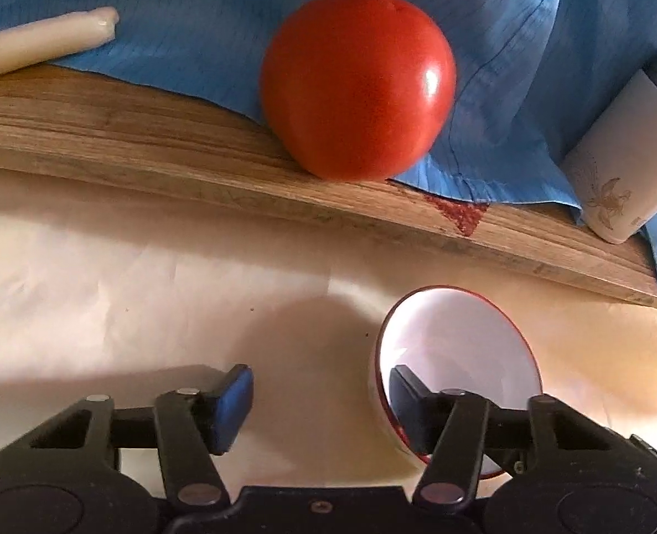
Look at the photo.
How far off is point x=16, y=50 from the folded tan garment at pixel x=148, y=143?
no folded tan garment in this image
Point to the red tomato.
x=359, y=85
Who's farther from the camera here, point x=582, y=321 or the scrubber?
not found
